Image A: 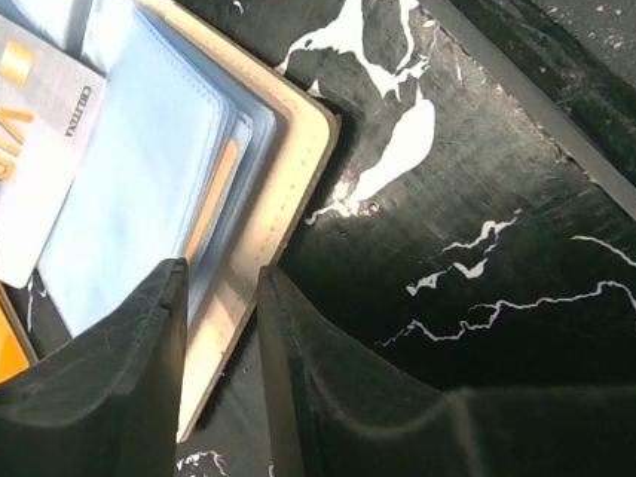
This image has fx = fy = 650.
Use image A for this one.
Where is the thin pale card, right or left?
Left.
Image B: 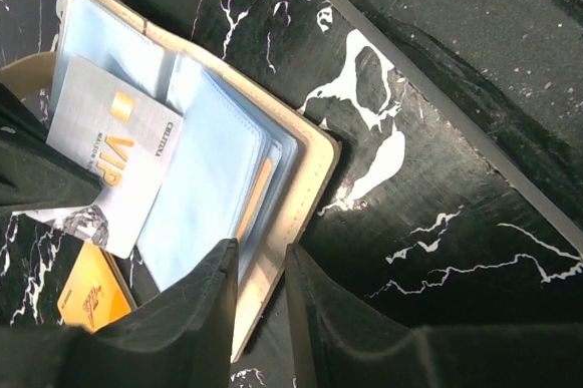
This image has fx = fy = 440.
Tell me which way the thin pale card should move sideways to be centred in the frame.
Right.
